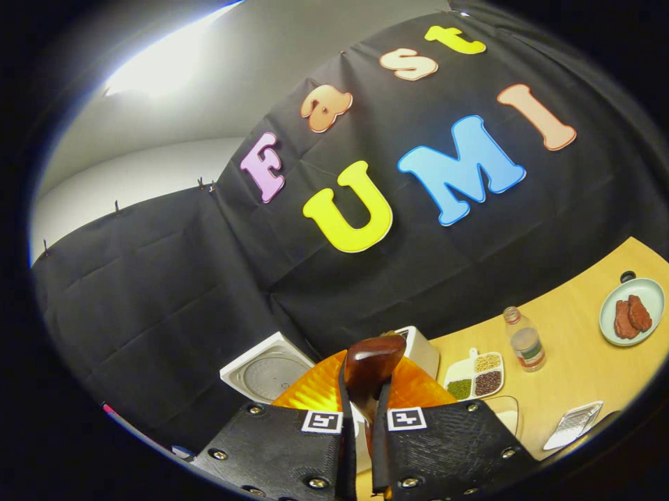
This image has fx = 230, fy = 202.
Under 1000 millimetres from the camera, the point located at (x=266, y=372)? (yes/no)
Answer:
Yes
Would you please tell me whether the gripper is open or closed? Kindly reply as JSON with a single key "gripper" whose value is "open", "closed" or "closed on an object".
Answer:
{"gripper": "closed on an object"}
Which is nearer to us in this shot, the small bottle located at (x=524, y=342) or the point located at (x=371, y=358)? Reply in plain English.
Answer:
In the depth comparison of the small bottle located at (x=524, y=342) and the point located at (x=371, y=358), the closer one is the point located at (x=371, y=358).
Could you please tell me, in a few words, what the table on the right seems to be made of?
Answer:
Light-coloured wood
Measured from the camera, is the spot at (x=463, y=125) farther than the spot at (x=356, y=220)? (yes/no)
Answer:
No
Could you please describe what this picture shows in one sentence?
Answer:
A fisheye view from a gripper shows a dark brown object between its fingers, a wooden-looking table with food and kitchen items, and a black curtain with colourful letters spelling "Fast UMI".
